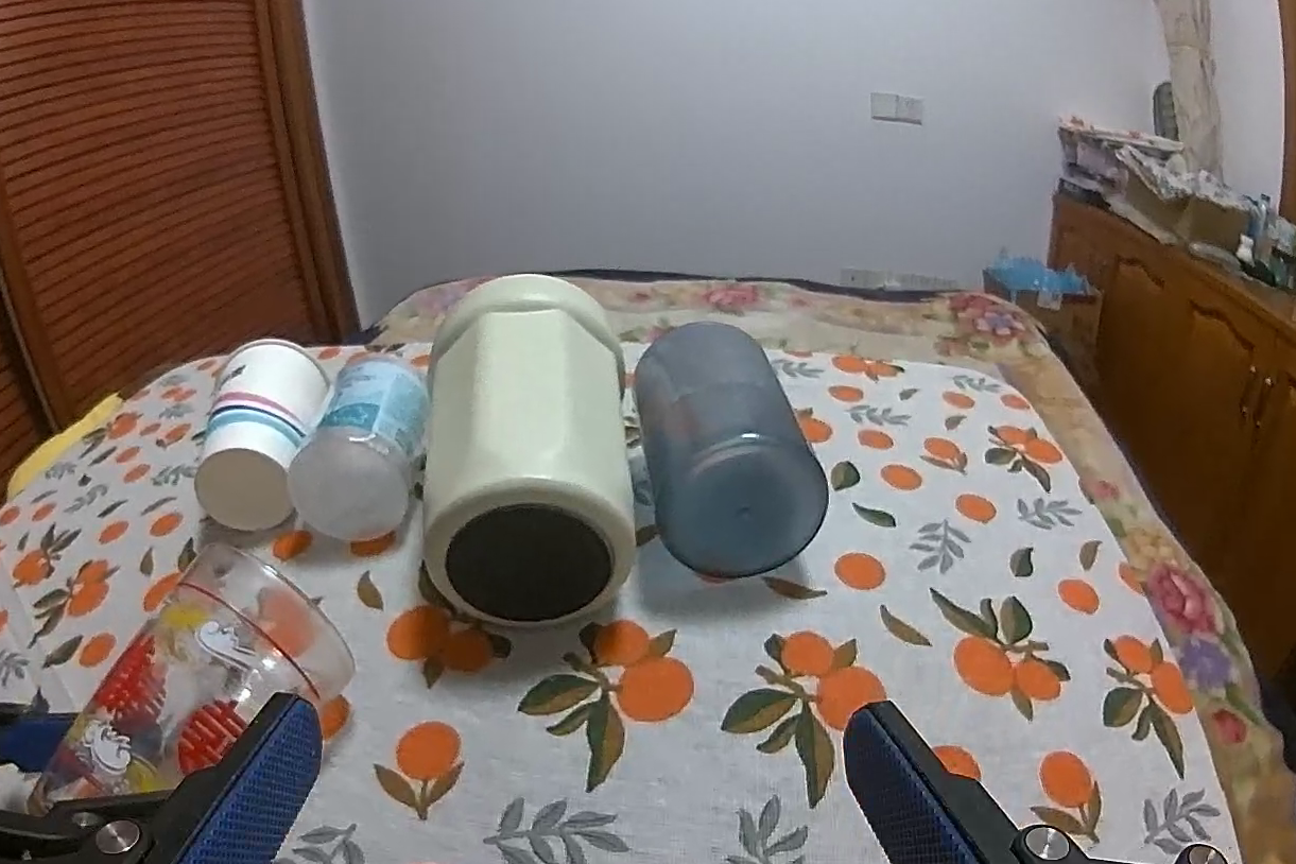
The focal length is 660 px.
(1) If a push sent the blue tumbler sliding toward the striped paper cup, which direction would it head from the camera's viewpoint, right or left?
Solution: left
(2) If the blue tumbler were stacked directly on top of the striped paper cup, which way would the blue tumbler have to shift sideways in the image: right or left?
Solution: left
